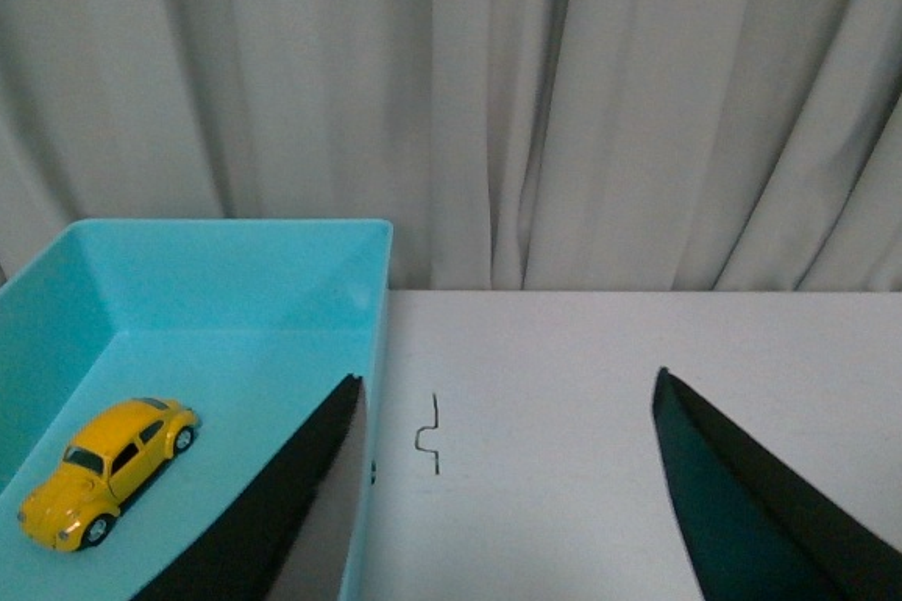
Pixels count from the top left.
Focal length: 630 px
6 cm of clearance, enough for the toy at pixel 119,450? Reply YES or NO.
YES
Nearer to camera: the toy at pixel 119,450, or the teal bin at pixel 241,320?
the toy
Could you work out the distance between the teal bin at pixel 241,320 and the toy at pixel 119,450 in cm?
16.0 cm
